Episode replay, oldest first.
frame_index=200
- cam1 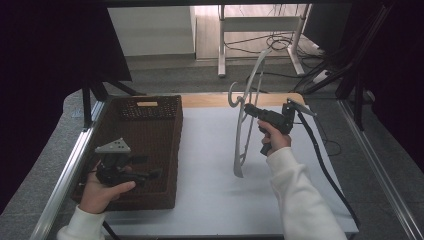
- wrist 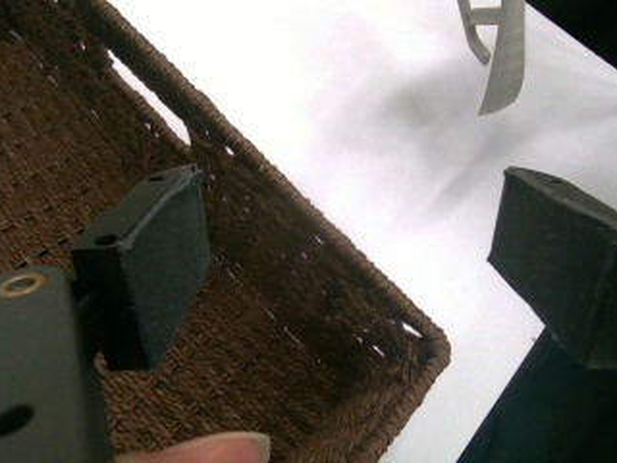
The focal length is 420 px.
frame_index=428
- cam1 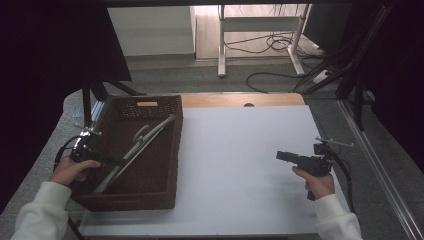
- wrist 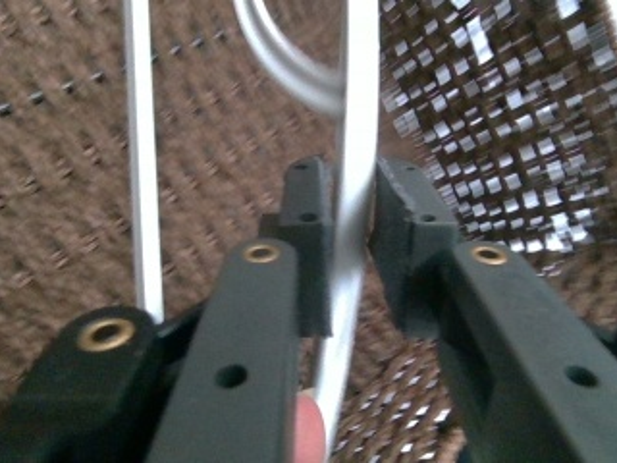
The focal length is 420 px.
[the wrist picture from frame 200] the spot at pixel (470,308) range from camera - 30.3cm.
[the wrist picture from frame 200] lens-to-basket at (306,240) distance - 18.3cm.
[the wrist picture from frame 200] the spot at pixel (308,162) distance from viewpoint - 33.0cm.
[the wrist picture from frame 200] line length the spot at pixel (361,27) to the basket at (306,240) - 33.2cm.
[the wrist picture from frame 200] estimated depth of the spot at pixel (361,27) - 43.0cm.
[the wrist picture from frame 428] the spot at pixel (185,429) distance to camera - 4.4cm.
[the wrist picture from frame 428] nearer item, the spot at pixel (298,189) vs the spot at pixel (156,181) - The spot at pixel (298,189).
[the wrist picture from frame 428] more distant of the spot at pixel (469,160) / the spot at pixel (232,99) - The spot at pixel (469,160).
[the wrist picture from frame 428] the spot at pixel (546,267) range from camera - 22.4cm.
